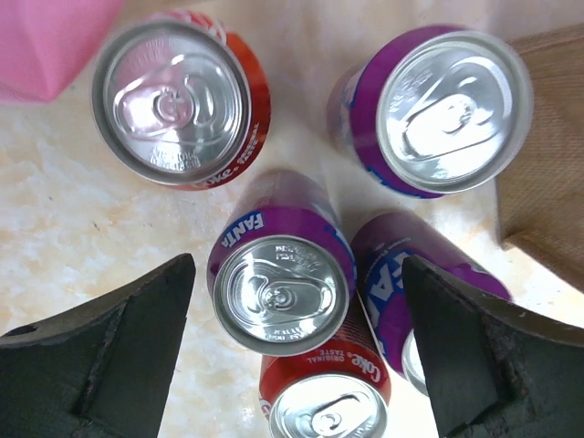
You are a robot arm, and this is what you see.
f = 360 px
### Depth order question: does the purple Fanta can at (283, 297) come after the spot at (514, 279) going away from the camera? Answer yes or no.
no

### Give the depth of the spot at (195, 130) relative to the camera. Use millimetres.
about 122 mm

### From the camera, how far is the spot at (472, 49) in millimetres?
about 118 mm

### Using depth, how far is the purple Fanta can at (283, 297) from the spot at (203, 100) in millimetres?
about 76 mm

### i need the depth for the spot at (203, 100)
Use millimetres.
about 119 mm

